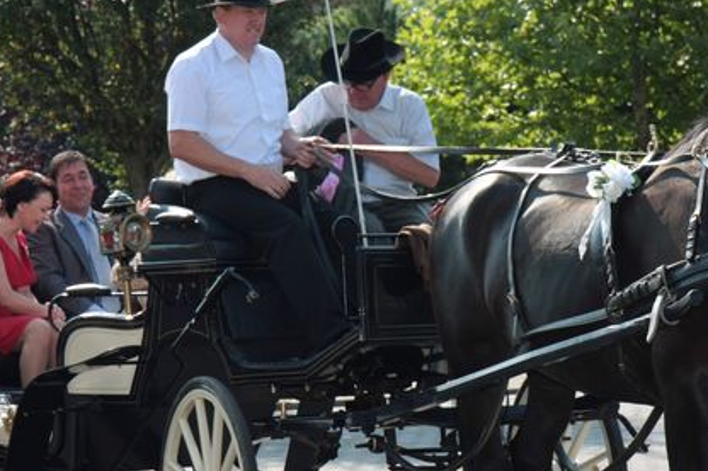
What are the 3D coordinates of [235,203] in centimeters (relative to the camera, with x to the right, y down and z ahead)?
(-49, -13, 813)

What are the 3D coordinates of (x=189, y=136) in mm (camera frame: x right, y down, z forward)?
(-681, -409, 8158)

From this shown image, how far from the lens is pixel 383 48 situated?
8.86 metres

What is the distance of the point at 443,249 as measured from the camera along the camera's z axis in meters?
7.63

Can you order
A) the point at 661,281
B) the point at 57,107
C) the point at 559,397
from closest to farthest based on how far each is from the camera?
the point at 661,281 → the point at 559,397 → the point at 57,107

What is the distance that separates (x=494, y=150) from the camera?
8.13 meters

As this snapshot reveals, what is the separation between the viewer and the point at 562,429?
24.9 feet

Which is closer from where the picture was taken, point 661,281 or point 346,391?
point 661,281

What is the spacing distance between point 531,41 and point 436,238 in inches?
805

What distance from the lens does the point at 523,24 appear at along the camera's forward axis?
27.9 metres

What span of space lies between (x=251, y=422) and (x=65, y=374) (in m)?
0.85

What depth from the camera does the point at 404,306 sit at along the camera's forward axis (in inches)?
306

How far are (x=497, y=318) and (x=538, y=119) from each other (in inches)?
860

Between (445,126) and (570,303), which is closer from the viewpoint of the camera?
(570,303)

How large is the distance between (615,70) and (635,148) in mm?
1574

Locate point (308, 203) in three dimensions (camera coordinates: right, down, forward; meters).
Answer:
(-0.19, -0.14, 8.28)

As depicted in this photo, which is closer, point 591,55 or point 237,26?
point 237,26

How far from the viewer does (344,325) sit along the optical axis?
312 inches

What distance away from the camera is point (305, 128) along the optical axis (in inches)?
360

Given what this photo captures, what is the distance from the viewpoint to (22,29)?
25762mm

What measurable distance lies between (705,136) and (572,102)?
22294 mm

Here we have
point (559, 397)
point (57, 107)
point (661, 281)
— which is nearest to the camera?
point (661, 281)

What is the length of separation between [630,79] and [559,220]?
2152 cm
